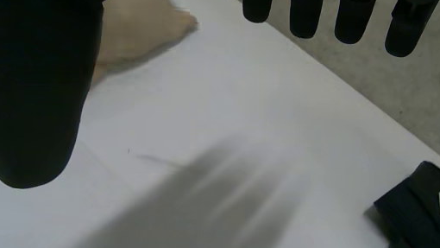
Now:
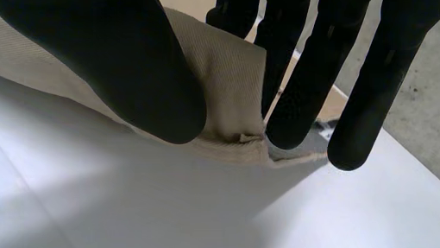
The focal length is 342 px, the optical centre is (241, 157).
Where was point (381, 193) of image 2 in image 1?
[300, 108]
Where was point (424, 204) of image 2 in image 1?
[343, 116]
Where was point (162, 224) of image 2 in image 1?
[120, 120]
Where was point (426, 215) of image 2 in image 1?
[341, 123]
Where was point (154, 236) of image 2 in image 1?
[115, 126]
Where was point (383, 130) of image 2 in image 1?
[320, 64]
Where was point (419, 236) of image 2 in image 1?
[327, 135]
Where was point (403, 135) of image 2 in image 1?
[337, 67]
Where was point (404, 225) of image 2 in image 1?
[315, 128]
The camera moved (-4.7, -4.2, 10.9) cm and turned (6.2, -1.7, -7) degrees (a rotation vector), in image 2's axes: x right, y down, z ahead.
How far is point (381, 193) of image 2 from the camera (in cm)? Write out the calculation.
In image 1: (300, 108)
Lens distortion: small
With the camera's turn undone = (300, 108) rotated by (-6.2, 1.7, 7) degrees = (313, 153)
Parallax in x = 313 - 381 = -68 px
Pixels from centre = 313 - 241 = 72 px
Depth = (focal length · move right - pixels from centre · move ahead) / parallax = (342 · (-4.7) - 72 · 10.9) / (-68) = (-1607.4 - 784.8) / (-68) = -2392.2 / (-68) = 35.2 cm
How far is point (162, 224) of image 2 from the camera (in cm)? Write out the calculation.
In image 1: (120, 120)
Lens distortion: small
With the camera's turn undone = (120, 120) rotated by (-6.2, 1.7, 7) degrees = (135, 144)
Parallax in y = 144 - 224 = -80 px
Pixels from centre = 144 - 157 = -13 px
Depth = (focal length · move down - pixels from centre · move ahead) / parallax = (342 · (-4.2) - (-13) · 10.9) / (-80) = (-1436.4 - (-141.7)) / (-80) = -1294.7 / (-80) = 16.2 cm
